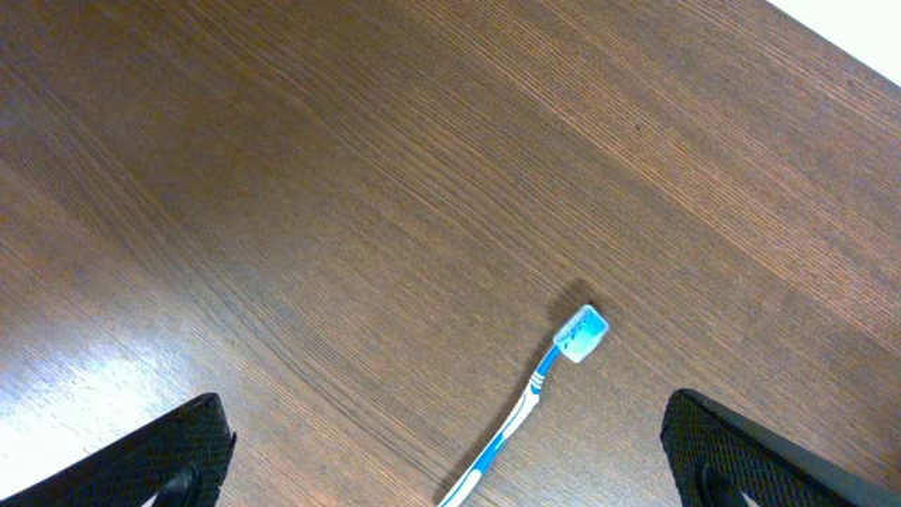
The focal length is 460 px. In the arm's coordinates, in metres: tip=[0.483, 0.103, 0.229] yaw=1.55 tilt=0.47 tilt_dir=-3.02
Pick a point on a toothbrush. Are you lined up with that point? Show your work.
Toothbrush: at (577, 338)
Where the gripper would land: (473, 305)
Offset right in the image ≈ 0.072 m
Offset up in the image ≈ -0.020 m
Image right, in the arm's axes = (cos(yaw), sin(yaw)) = (cos(1.55), sin(1.55)) = (0.021, 1.000)
Image up, in the arm's axes = (-sin(yaw), cos(yaw)) = (-1.000, 0.021)
Move = offset right * image right + offset up * image up = 0.072 * (0.021, 1.000) + (-0.020) * (-1.000, 0.021) = (0.022, 0.072) m
New position = tip + move = (0.483, 0.103) + (0.022, 0.072) = (0.505, 0.175) m
Length of the move = sqrt(0.022^2 + 0.072^2) = 0.075 m
Lined up (within 0.02 m)? 0.075 >= 0.02, so no
